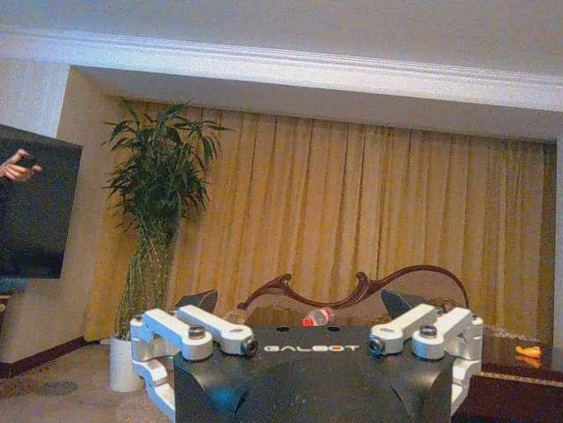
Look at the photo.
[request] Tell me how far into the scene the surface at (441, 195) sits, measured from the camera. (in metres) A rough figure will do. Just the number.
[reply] 3.23
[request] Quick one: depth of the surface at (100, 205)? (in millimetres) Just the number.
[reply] 3202
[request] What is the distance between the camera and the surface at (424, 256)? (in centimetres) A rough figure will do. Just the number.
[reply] 317
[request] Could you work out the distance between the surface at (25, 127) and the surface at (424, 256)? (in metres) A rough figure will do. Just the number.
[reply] 3.43
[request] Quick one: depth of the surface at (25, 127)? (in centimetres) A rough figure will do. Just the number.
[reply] 256
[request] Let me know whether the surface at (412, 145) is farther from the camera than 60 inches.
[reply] yes
